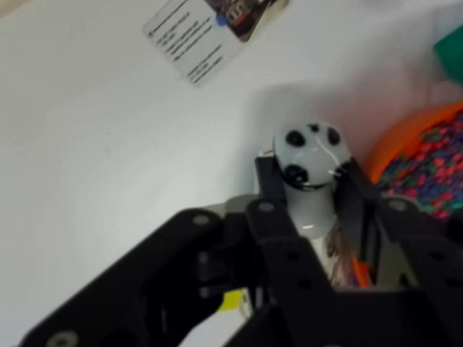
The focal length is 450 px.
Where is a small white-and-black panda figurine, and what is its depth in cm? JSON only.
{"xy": [310, 147], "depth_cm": 16.1}
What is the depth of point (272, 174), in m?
0.152
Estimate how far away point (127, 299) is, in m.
0.091
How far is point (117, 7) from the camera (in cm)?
28.2
